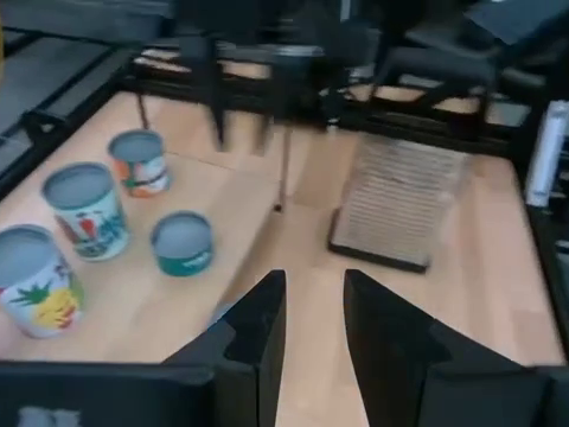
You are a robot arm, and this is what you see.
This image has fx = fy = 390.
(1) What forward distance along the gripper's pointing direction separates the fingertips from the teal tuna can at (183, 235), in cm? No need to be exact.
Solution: About 27 cm.
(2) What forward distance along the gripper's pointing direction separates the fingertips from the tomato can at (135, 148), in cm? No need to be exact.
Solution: About 35 cm.
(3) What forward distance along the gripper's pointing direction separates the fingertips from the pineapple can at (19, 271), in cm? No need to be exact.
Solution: About 17 cm.
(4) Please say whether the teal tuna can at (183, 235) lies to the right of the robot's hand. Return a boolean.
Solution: False
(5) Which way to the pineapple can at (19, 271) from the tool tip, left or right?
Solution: Left.
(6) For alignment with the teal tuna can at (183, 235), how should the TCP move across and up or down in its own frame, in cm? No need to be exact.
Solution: 11 cm left, 10 cm down.
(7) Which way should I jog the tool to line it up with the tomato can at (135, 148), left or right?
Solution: Left.
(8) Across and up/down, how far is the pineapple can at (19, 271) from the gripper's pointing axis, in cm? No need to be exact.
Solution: 22 cm left, 9 cm down.
